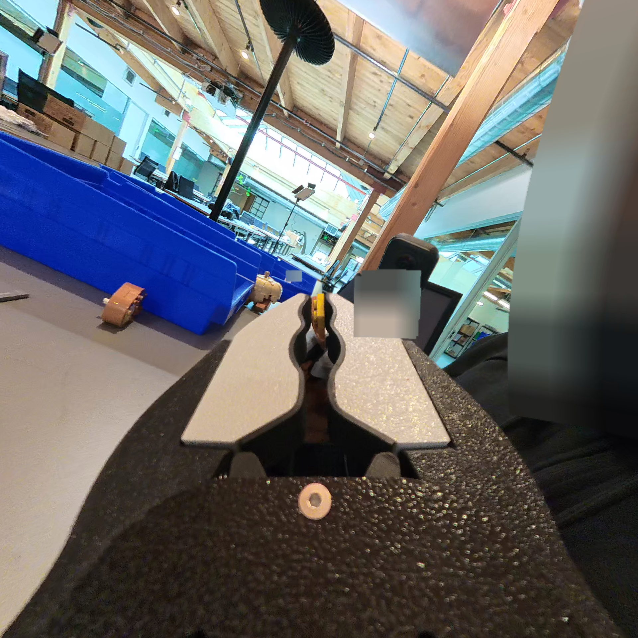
From the viewpoint of this photo, the spot at pixel x=54, y=435 is fifteen centimetres away.
Between the spot at pixel x=584, y=574 and the spot at pixel x=23, y=582, the lens is nearest to the spot at pixel x=23, y=582.
For the spot at pixel x=113, y=166 versus the spot at pixel x=49, y=213, the deeper object is the spot at pixel x=113, y=166.
The real-world distance between the spot at pixel x=584, y=574 and the spot at pixel x=54, y=435 is approximately twenty-eight centimetres.
Relative to the camera, the spot at pixel x=18, y=522 sits at a depth of eleven centimetres.
